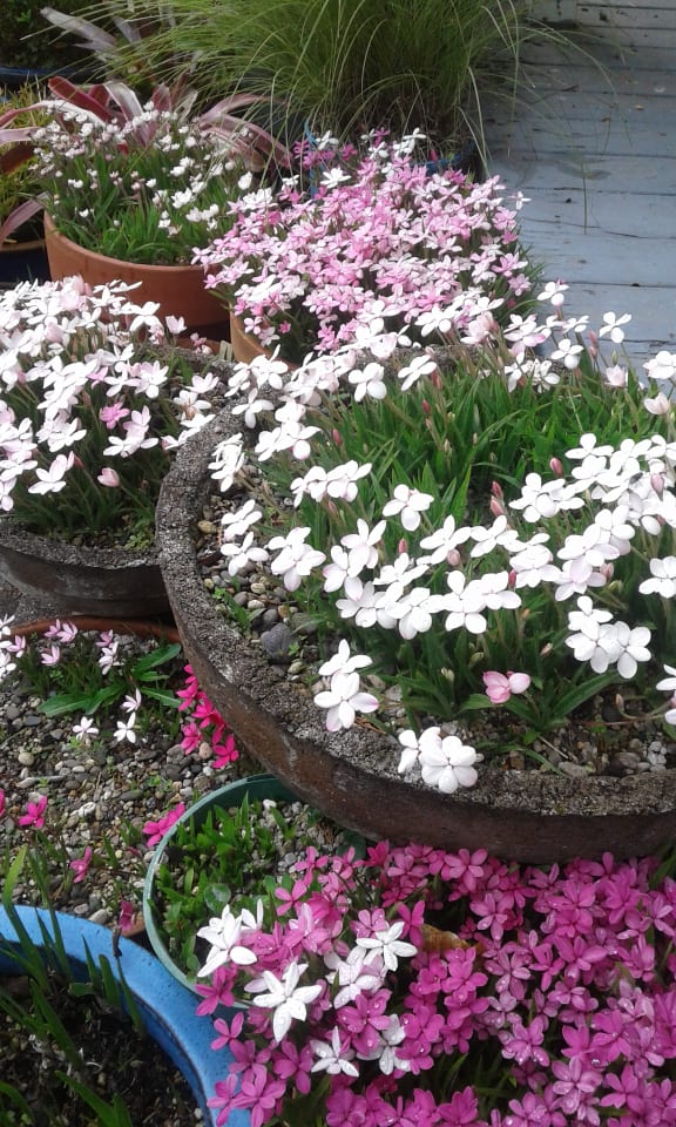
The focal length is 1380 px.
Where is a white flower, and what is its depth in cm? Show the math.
Location: (284, 997)
Endpoints: (276, 1040), (291, 963)
Span in the image = √((291 − 276)² + (1040 − 963)²) = 78 px
Physical span ≈ 2.9 cm
Depth = focal length × physical span / span in the image = 1380 × 2.9 / 78 = 51.3 cm
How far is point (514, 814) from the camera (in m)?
0.546
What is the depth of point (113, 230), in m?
1.001
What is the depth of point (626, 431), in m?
0.642
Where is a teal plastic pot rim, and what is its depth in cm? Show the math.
Location: (200, 811)
Endpoints: (148, 938), (249, 776)
Span in the image = √((249 − 148)² + (938 − 776)²) = 191 px
Physical span ≈ 9.5 cm
Depth = focal length × physical span / span in the image = 1380 × 9.5 / 191 = 68.6 cm
